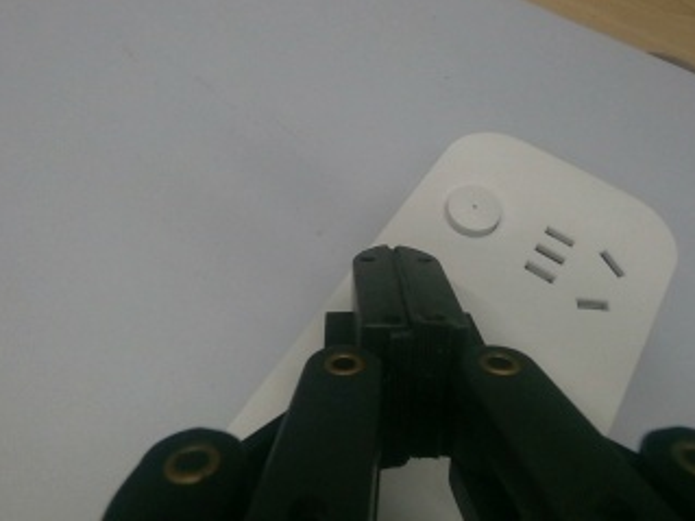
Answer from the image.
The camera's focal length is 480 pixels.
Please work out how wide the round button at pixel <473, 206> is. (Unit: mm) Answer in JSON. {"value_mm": 14}
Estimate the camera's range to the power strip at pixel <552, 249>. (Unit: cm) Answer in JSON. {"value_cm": 12.1}
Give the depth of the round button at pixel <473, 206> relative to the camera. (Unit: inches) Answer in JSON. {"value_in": 4.9}
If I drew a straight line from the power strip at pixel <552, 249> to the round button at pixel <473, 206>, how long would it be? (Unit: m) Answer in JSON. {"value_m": 0.023}
